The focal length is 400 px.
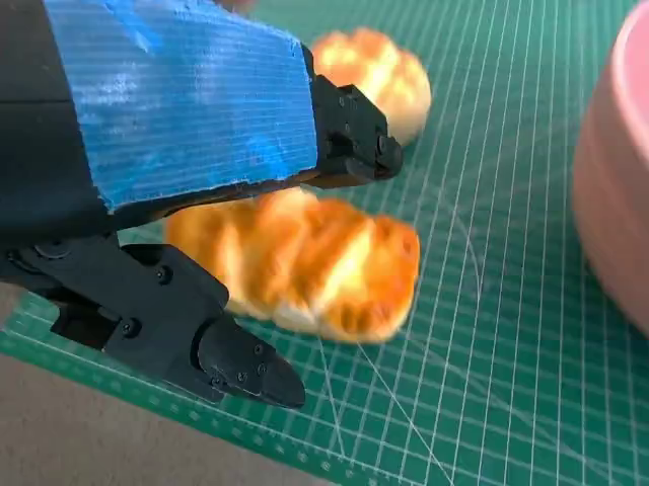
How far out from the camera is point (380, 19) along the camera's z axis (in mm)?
314

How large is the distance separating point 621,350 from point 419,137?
0.503ft

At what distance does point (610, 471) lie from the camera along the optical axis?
0.153 meters

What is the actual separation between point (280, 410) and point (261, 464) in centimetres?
2.1

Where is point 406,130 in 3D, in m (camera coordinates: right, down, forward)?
(0.046, -0.064, 0.220)

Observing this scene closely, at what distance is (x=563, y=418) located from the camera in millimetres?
162

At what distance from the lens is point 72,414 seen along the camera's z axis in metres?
0.164

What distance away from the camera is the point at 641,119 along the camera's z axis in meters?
0.112

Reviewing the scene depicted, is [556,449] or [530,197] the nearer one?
[556,449]

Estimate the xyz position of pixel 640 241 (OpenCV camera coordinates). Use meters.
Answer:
(0.095, -0.001, 0.118)

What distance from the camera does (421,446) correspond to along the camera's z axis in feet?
0.517

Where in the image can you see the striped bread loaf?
(305, 258)

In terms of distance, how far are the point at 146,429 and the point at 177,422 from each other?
1.3cm

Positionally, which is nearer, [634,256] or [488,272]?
[634,256]

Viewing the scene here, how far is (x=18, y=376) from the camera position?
172mm

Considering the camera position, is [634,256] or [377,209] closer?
[634,256]

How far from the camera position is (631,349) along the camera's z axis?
0.582ft

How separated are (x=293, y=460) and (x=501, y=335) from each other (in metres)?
0.106
